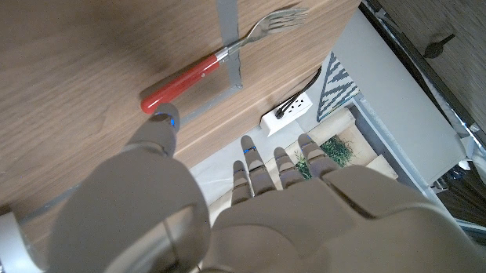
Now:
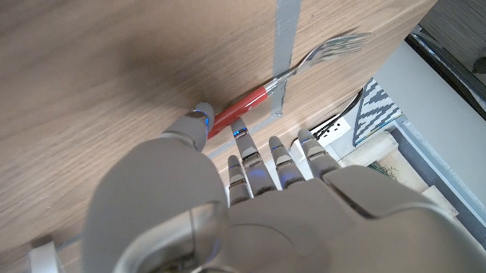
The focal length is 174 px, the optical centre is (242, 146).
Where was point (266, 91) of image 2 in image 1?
[218, 60]
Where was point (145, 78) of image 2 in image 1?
[88, 36]
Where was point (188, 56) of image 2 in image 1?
[130, 17]
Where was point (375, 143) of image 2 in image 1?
[336, 119]
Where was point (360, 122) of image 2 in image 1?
[323, 100]
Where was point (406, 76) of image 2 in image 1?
[370, 58]
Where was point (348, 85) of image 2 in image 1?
[306, 61]
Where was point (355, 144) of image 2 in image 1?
[319, 120]
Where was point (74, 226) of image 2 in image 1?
[35, 196]
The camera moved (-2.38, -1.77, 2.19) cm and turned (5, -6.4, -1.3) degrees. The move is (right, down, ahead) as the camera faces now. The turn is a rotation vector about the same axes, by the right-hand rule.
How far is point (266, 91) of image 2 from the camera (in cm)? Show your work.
In image 1: (218, 60)
Lens distortion: small, but non-square pixels can throw off triangulation
Depth ≈ 15.5 cm
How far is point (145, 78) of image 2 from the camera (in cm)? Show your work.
In image 1: (88, 36)
Lens distortion: small, but non-square pixels can throw off triangulation
Depth ≈ 9.4 cm
